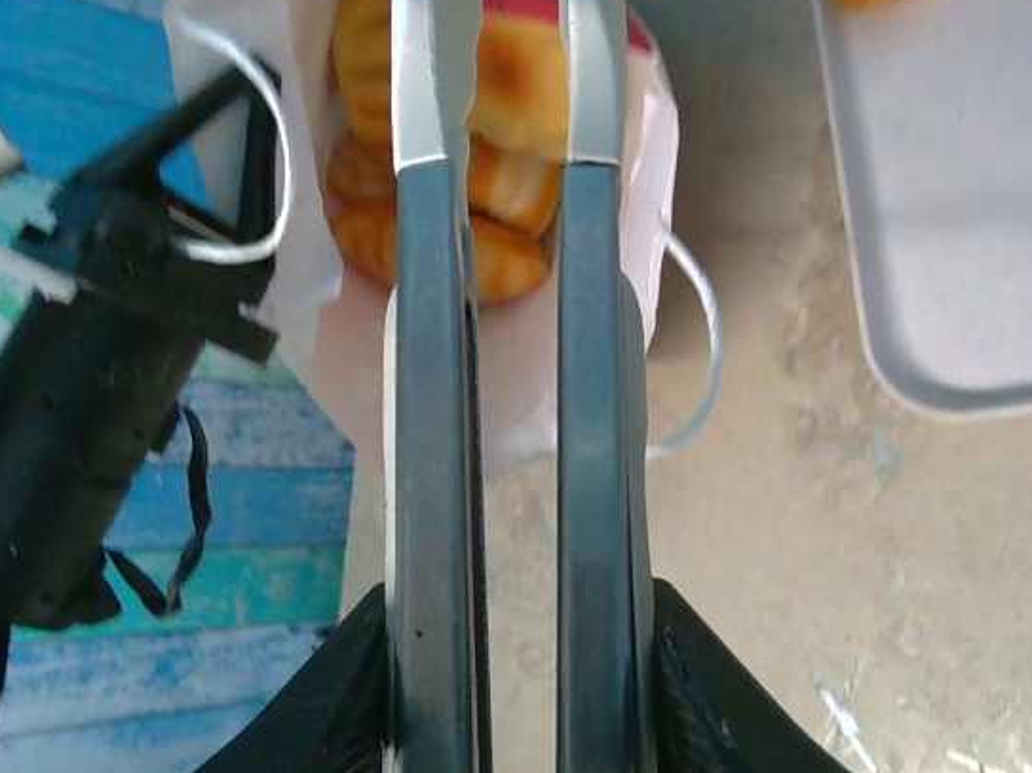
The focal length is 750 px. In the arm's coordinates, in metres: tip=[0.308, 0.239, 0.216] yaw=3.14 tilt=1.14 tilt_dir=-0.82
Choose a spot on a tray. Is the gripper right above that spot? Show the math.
Tray: at (972, 92)
Going straight down, the gripper lands: right of the image
Error right in the image ≈ -0.021 m
Error up in the image ≈ 0.163 m
Image right, in the arm's axes = (cos(yaw), sin(yaw)) = (cos(3.14), sin(3.14)) = (-1.000, 0.002)
Image up, in the arm's axes = (-sin(yaw), cos(yaw)) = (-0.002, -1.000)
Move = error right × image right + error up × image up = -0.021 × (-1.000, 0.002) + 0.163 × (-0.002, -1.000) = (0.021, -0.163) m
Target = tip + move = (0.308, 0.239) + (0.021, -0.163) = (0.329, 0.076) m
Distance to move = √(0.021² + (-0.163)²) = 0.164 m
Lined up (within 0.02 m)? 0.164 ≥ 0.02, so no
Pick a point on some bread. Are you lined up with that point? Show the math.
Bread: at (512, 263)
Going straight down, the gripper lands: right of the image
Error right in the image ≈ -0.243 m
Error up in the image ≈ 0.164 m
Image right, in the arm's axes = (cos(yaw), sin(yaw)) = (cos(3.14), sin(3.14)) = (-1.000, 0.002)
Image up, in the arm's axes = (-sin(yaw), cos(yaw)) = (-0.002, -1.000)
Move = error right × image right + error up × image up = -0.243 × (-1.000, 0.002) + 0.164 × (-0.002, -1.000) = (0.243, -0.164) m
Target = tip + move = (0.308, 0.239) + (0.243, -0.164) = (0.551, 0.075) m
Distance to move = √(0.243² + (-0.164)²) = 0.293 m
Lined up (within 0.02 m)? 0.293 ≥ 0.02, so no
